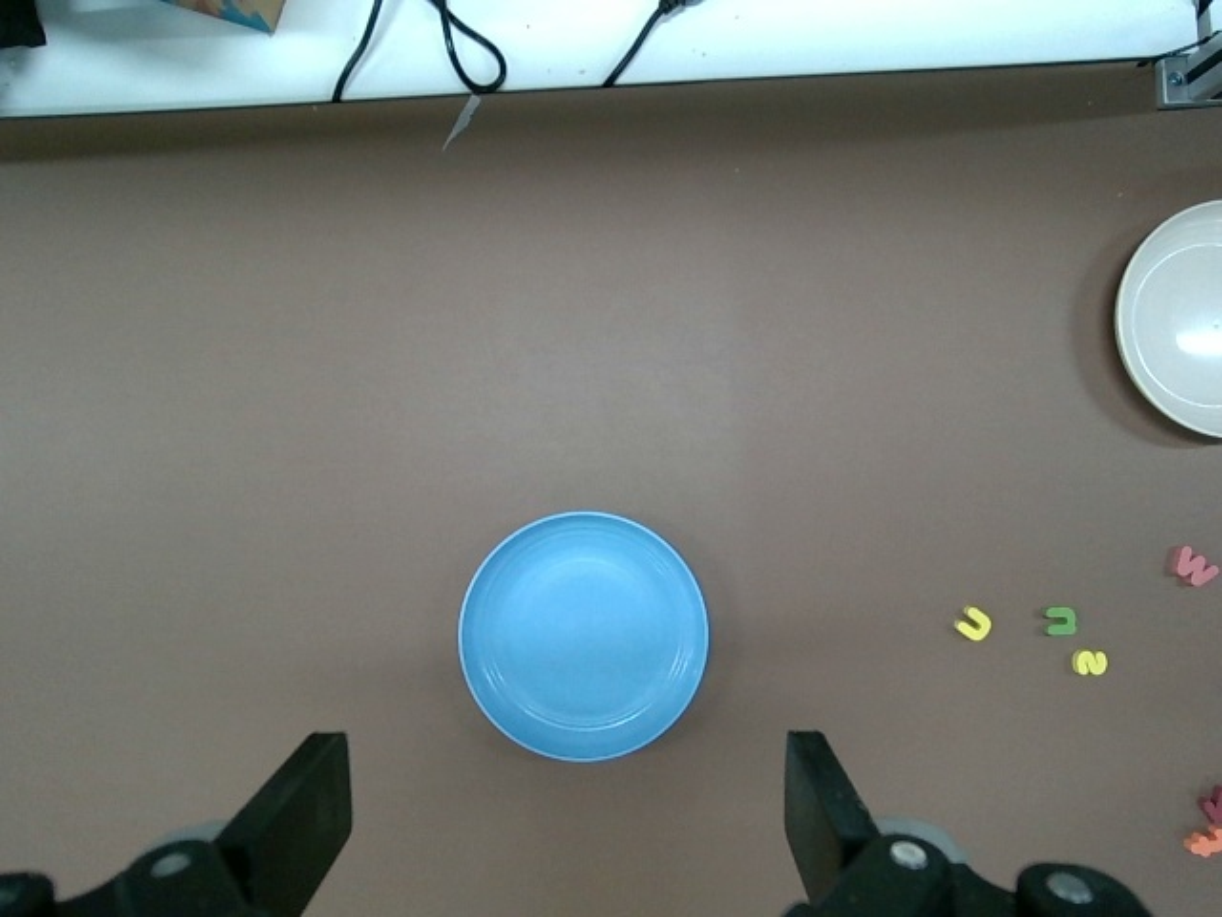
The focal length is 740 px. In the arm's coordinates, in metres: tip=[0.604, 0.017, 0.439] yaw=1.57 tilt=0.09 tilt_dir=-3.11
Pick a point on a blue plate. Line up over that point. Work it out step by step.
Blue plate: at (583, 625)
Spot straight below the gripper: (607, 546)
Offset right in the image ≈ -0.021 m
Offset up in the image ≈ -0.064 m
Image right, in the arm's axes = (cos(yaw), sin(yaw)) = (cos(1.57), sin(1.57)) = (0.001, 1.000)
Image up, in the arm's axes = (-sin(yaw), cos(yaw)) = (-1.000, 0.001)
Move = offset right × image right + offset up × image up = -0.021 × (0.001, 1.000) + (-0.064) × (-1.000, 0.001) = (0.064, -0.021) m
New position = tip + move = (0.604, 0.017) + (0.064, -0.021) = (0.668, -0.004) m
Length of the move = √(0.064² + (-0.021)²) = 0.067 m
Lined up already (within 0.02 m)? 0.067 ≥ 0.02, so no
